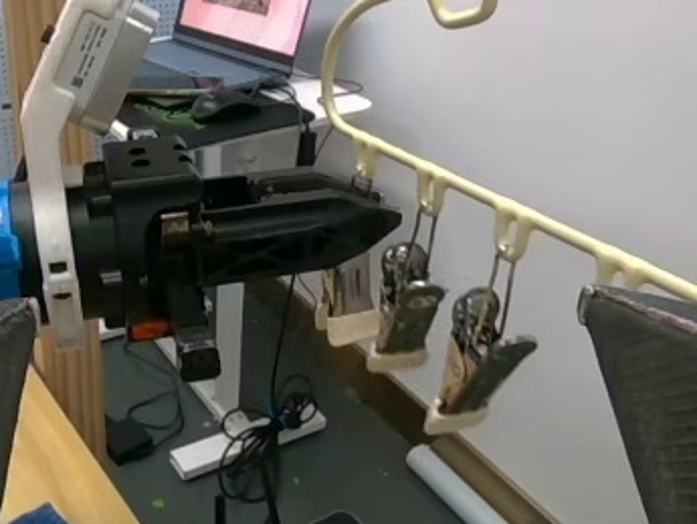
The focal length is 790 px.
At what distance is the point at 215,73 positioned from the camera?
126.4 centimetres

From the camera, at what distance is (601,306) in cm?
11.1

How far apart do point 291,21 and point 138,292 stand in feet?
3.671

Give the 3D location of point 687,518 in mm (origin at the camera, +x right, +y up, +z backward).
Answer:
(36, -27, -90)

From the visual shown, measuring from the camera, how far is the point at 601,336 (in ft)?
0.364

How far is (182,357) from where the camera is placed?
9.96 inches

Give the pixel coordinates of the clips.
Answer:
(485,357)

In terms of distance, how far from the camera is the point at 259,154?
117.3 cm

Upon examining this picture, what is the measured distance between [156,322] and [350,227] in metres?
0.073

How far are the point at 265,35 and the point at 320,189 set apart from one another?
43.89 inches

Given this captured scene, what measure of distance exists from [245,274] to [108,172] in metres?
0.056

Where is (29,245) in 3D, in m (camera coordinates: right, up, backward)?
(-0.099, 0.005, -0.235)

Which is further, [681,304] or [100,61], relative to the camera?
[100,61]

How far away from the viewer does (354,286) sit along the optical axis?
0.289 metres

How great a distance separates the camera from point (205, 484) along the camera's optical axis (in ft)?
4.124

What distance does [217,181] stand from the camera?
10.66 inches
